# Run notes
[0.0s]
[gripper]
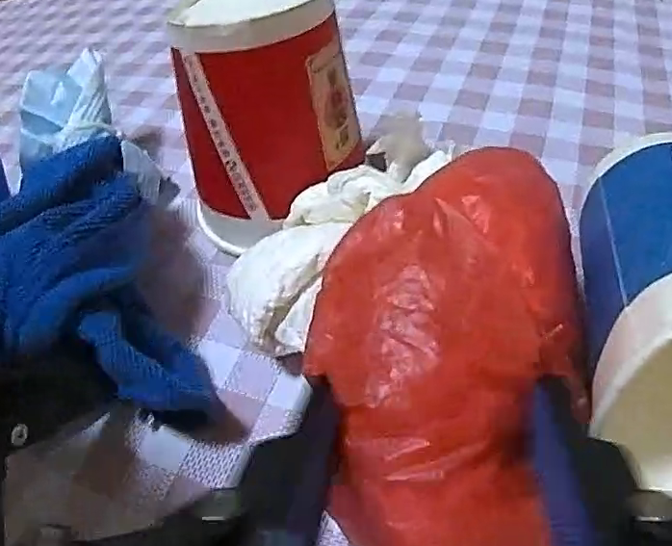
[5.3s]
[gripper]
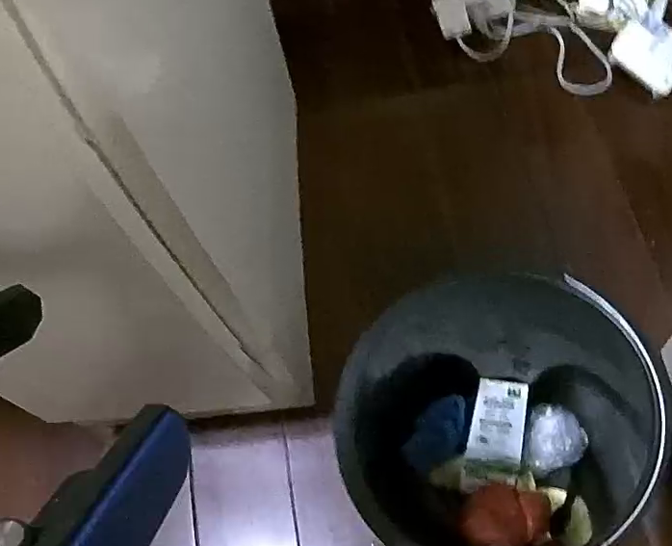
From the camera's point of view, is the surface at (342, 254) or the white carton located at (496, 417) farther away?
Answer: The more distant is the surface at (342, 254).
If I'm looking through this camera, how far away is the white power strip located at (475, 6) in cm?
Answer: About 88.4 cm from the camera.
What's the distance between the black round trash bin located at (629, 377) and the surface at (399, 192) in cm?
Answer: Somewhere around 44.6 cm.
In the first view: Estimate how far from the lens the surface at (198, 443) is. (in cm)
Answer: 15.3 cm or so.
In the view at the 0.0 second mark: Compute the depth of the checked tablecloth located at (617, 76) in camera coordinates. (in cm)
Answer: Depth: 25.7 cm.
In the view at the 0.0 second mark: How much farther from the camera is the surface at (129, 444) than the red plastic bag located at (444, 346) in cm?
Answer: Around 4.6 cm, I think.
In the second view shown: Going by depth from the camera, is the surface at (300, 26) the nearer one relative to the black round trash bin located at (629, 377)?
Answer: no
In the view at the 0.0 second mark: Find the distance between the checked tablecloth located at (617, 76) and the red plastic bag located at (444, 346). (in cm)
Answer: Best guess: 21.9 cm.
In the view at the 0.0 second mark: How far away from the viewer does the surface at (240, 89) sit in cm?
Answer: It's 16.5 cm away.
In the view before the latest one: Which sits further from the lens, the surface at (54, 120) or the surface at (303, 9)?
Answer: The surface at (54, 120).
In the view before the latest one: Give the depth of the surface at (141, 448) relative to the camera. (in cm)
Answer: That's 15.3 cm.
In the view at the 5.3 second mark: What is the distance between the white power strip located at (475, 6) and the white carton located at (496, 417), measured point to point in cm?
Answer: Somewhere around 67.3 cm.
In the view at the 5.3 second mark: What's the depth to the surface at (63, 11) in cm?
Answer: The surface at (63, 11) sits about 21.6 cm away.
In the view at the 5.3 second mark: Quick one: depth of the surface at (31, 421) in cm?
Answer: The camera is 71.9 cm from the surface at (31, 421).
